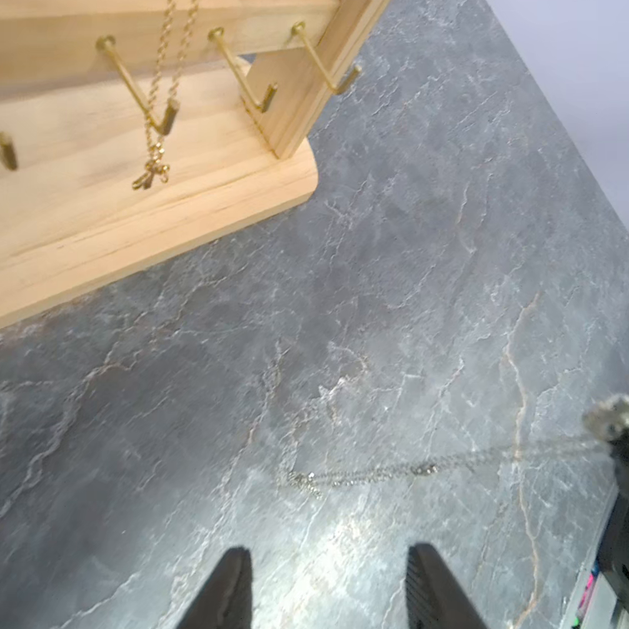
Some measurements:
Question: With the camera's rightward direction counted as positive, is the sideways correction the gripper needs to line up with the middle-row hook at (106, 42) positive or negative?
Answer: negative

Question: Suppose the image is cut down the middle and the two halves trade places. Would the middle-row hook at (106, 42) then sit in the right-hand half?
Answer: yes

